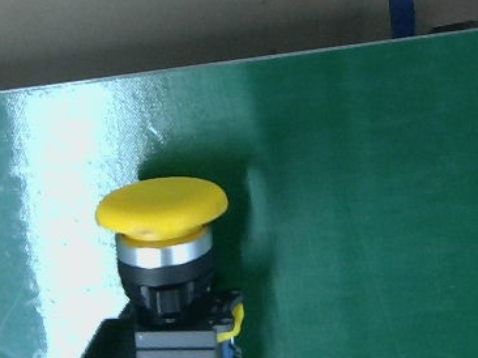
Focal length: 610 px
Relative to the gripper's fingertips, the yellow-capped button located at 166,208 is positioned 4.3 centimeters left, 2.6 centimeters up and 2.4 centimeters forward.
